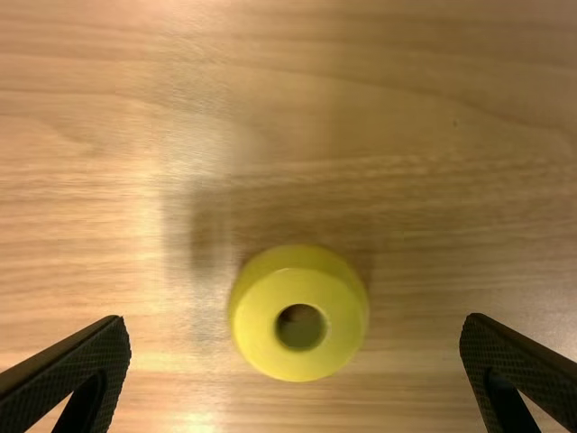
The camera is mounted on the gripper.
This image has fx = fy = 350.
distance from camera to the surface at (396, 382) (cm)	15
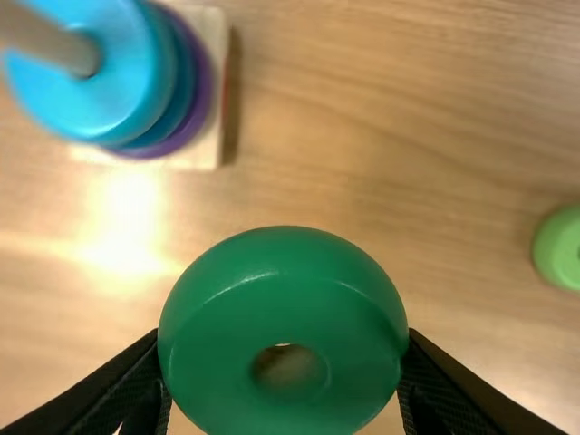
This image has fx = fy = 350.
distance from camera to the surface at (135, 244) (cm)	23
